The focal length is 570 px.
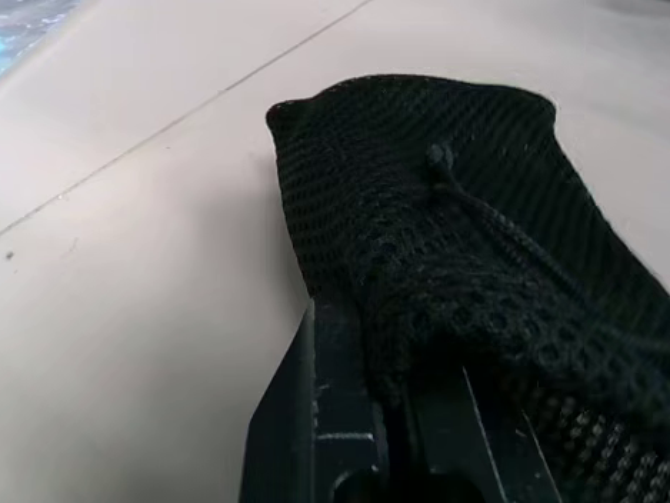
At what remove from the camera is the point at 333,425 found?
2.30 inches

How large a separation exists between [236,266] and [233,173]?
0.052 meters

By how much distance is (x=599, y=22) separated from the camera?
0.301 meters

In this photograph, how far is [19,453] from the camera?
141 millimetres

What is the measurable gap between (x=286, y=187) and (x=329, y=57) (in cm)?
16.2

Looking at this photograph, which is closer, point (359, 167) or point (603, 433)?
point (603, 433)

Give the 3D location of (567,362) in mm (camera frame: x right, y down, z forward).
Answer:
(28, 13, 68)

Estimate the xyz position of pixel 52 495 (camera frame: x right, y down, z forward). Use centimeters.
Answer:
(-6.9, 6.0, 13.4)

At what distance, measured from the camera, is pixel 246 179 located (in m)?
0.219

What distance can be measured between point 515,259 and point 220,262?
10.3 centimetres

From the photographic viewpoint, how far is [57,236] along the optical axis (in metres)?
0.200

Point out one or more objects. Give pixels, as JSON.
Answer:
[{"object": "black mesh drawstring pouch", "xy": [483, 280]}]

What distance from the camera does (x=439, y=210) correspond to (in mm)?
113

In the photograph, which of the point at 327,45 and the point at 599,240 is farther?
the point at 327,45

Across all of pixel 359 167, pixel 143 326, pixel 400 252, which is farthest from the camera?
pixel 143 326

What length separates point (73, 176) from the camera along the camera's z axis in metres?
0.223

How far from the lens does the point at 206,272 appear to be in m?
0.185

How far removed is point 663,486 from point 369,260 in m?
0.052
